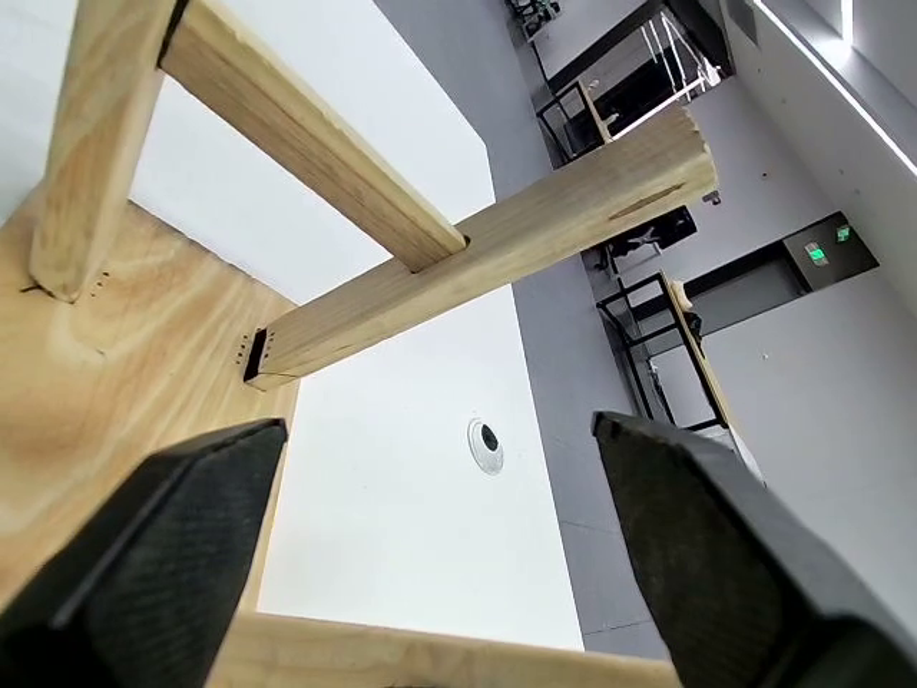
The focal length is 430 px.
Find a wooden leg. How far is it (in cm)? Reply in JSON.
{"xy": [654, 171], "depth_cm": 13.5}
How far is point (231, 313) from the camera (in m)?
0.229
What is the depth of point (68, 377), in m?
0.163
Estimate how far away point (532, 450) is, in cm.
44.2
